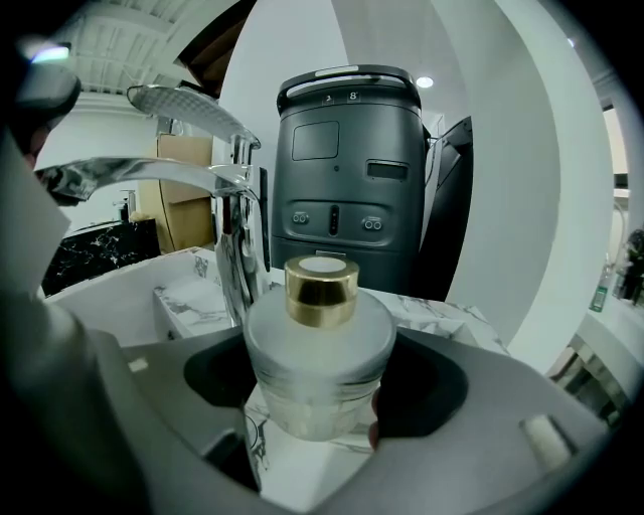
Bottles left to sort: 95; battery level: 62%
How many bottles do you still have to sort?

95 bottles

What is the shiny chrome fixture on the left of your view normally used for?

It is a faucet, normally used to supply and control running water.

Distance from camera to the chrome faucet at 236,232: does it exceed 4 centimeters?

yes

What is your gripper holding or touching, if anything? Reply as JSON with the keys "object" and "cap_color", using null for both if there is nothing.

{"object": "frosted bottle", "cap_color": "gold"}

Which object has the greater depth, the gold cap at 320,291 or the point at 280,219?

point at 280,219

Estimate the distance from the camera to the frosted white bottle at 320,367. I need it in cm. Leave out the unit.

4.6

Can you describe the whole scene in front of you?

I see a white indoor space with a marble-patterned surface and a chrome faucet on the left. A frosted bottle with a gold cap is between my gripper's jaws, and a large dark grey case-like object with a handle on top stands behind it. There are brown cardboard-like boxes at the left and a white counter with a few items at the far right.

